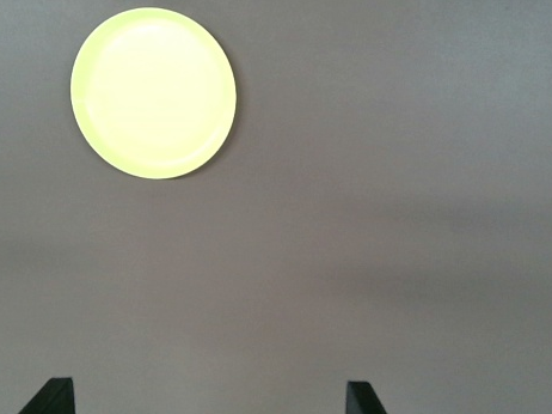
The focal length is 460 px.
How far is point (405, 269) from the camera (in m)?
0.586
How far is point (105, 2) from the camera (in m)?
0.504
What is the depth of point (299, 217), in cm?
56.9
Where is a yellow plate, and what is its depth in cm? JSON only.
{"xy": [153, 96], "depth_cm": 52.8}
